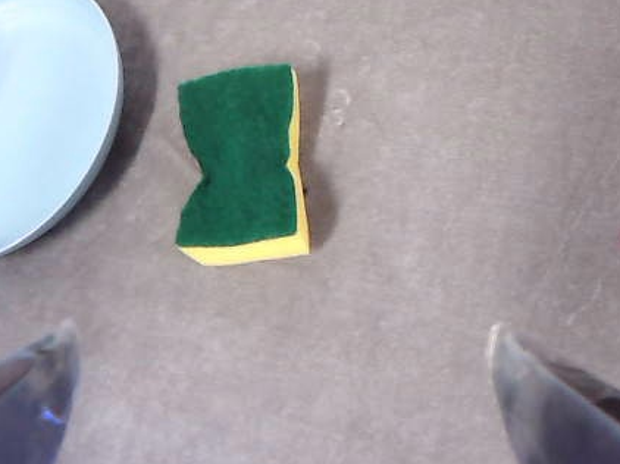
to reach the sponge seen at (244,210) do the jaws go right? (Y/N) N
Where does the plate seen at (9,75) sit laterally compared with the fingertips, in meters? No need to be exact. 0.19 m left
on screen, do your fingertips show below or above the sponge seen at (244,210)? below
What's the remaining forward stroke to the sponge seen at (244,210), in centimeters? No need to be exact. about 20 cm
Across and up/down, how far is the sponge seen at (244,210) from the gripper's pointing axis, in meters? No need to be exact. 0.02 m left, 0.05 m down
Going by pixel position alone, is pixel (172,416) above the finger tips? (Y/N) N
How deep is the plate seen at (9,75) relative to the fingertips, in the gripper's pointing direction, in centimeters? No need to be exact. about 34 cm
